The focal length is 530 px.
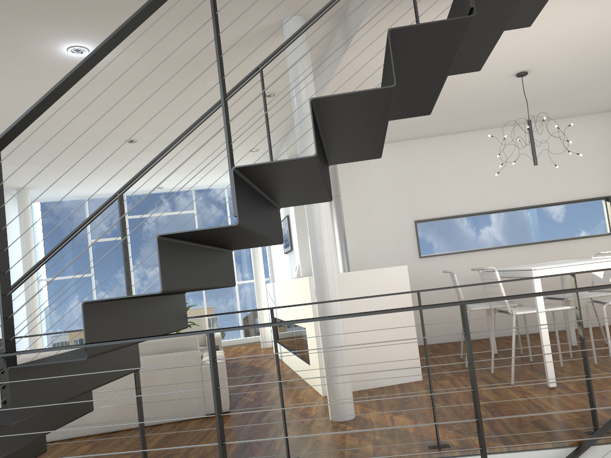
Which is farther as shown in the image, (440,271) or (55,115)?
(440,271)

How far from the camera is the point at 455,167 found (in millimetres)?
5674

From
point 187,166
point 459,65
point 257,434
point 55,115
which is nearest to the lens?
point 459,65

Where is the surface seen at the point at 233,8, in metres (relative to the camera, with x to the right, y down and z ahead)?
(-0.41, -1.34, 3.02)

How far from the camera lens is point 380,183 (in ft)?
18.8

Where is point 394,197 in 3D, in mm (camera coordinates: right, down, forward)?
(958, -489, 5720)

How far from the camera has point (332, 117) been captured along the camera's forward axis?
5.63 feet

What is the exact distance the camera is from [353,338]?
149 inches

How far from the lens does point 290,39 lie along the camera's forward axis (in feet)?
7.99

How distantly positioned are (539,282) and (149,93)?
3113 mm

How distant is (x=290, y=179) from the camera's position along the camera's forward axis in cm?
179

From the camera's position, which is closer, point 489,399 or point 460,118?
point 489,399

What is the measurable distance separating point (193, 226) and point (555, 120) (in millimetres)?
5107

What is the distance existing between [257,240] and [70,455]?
1.89 m

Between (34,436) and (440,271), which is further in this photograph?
(440,271)

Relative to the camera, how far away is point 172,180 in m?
7.28

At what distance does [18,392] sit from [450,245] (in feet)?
15.8

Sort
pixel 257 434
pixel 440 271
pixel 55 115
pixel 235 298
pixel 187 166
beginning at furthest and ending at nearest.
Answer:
pixel 235 298 → pixel 187 166 → pixel 440 271 → pixel 55 115 → pixel 257 434

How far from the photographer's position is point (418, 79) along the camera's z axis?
1930 mm

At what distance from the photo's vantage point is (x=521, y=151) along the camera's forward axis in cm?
562

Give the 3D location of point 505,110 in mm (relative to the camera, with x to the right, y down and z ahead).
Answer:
(1897, -1259, 5011)

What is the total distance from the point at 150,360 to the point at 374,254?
292cm

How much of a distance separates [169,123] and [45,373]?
3.51 metres
